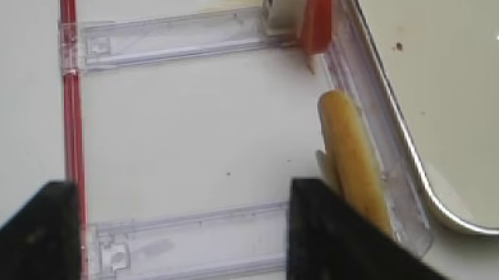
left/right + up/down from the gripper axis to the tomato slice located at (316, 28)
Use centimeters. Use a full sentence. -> In the gripper's frame, pointing the fingers straight at the tomato slice located at (316, 28) calls for a shift of 8.0 cm to the right and 3.5 cm down.
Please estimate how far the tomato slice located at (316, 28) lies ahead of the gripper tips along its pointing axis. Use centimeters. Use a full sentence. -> Ignoring sideways offset, the tomato slice located at (316, 28) is ahead of the fingertips along the tool axis by 24.5 cm.
